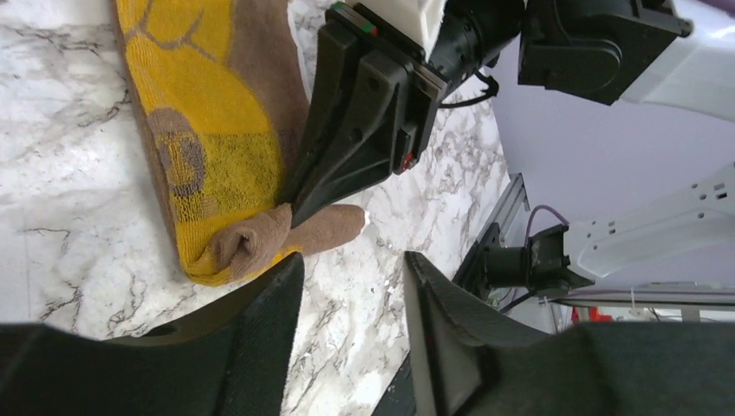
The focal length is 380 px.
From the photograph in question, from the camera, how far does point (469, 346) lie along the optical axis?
5.6 centimetres

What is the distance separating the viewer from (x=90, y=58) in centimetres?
18.4

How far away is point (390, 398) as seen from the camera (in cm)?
36.1

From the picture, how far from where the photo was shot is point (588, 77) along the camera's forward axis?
0.741 ft

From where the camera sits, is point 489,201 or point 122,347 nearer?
point 122,347

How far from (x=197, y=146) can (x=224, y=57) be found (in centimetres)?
6.3

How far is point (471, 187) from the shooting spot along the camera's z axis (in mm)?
588

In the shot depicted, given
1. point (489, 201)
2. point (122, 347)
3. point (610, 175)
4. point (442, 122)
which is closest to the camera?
point (122, 347)

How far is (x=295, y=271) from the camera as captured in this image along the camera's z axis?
0.130m

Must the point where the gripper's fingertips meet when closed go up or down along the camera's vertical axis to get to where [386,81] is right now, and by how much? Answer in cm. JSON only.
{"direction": "up", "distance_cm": 8.1}

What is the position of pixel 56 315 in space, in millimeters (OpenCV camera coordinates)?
(-139, 46, 165)

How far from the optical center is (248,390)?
0.079 metres

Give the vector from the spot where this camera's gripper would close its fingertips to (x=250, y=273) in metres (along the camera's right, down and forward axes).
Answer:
(-0.066, 0.019, 0.081)

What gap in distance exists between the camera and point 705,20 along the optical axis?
0.697 ft

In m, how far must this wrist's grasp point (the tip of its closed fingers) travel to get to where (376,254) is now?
0.219

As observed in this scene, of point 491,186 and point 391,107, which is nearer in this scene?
point 391,107

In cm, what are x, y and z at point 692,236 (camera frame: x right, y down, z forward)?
(31.7, 2.3, 36.6)

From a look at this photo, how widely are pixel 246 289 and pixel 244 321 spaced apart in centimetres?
2.3

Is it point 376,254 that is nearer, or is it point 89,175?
point 89,175

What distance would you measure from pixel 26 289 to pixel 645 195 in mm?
862

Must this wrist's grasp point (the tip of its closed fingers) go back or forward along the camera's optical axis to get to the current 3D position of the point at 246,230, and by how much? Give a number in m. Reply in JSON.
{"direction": "forward", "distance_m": 0.064}

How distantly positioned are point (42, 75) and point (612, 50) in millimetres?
290

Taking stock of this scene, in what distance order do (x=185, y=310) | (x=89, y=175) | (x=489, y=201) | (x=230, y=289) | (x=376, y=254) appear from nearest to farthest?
(x=89, y=175), (x=185, y=310), (x=230, y=289), (x=376, y=254), (x=489, y=201)

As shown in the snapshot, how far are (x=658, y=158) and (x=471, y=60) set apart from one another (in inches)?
24.45

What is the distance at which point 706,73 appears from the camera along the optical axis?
0.732 ft

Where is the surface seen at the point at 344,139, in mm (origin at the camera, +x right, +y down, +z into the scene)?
(-15, -42, 215)

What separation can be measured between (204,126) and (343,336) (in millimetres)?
198
